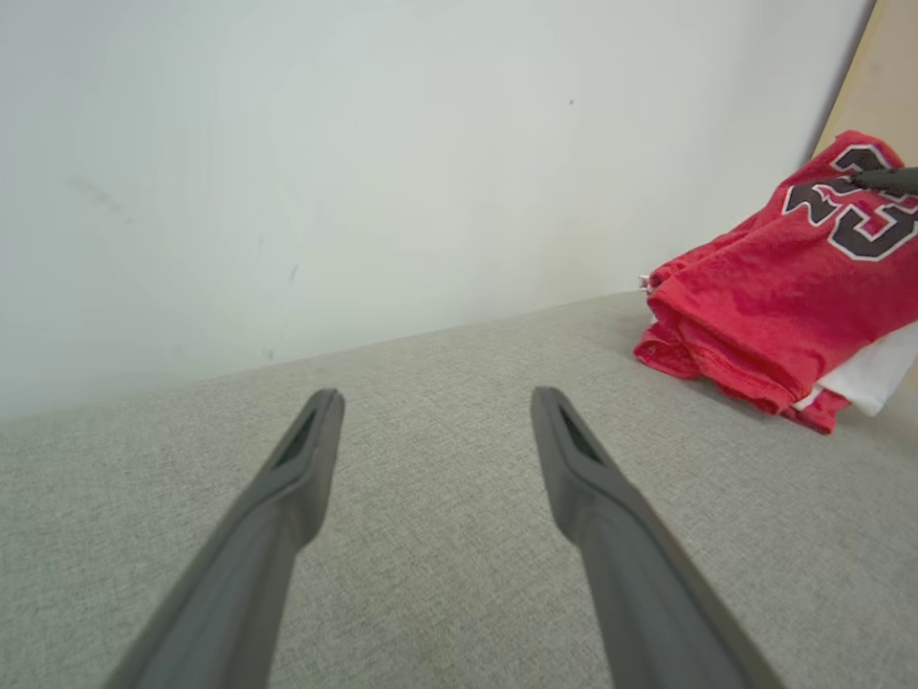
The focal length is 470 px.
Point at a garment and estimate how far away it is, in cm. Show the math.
Location: (778, 286)
Opposite edges: (759, 211), (860, 349)
Size in pixels = √((860 − 759)² + (349 − 211)²) = 171 px
Actual size ≈ 11.6 cm
Depth = focal length × actual size ÷ size in pixels = 470 × 11.6 ÷ 171 = 31.9 cm
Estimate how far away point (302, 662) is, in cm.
13.5
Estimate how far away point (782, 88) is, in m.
0.89
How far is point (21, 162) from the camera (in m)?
0.33
